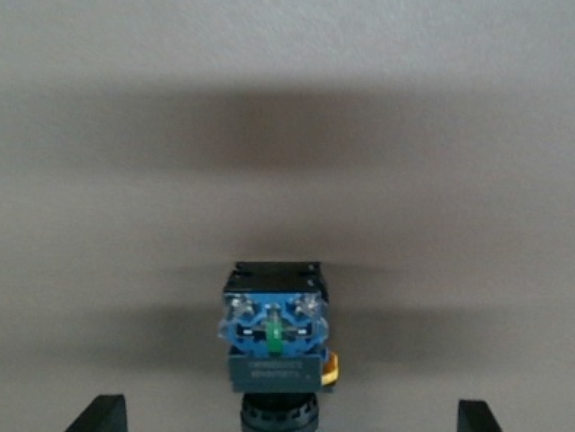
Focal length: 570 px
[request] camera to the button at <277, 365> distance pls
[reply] Depth: 19.3 centimetres.
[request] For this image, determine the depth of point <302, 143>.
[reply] Roughly 19.7 centimetres.
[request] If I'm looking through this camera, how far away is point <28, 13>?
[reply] The depth is 19.0 centimetres.
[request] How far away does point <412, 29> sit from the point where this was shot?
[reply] Estimated at 18.4 centimetres.
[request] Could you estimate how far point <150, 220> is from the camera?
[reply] That's 20.9 centimetres.
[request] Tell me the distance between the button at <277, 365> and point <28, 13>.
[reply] About 14.3 centimetres apart.
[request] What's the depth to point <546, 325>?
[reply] Looks like 21.2 centimetres.
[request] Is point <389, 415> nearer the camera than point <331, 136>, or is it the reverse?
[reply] point <331, 136>
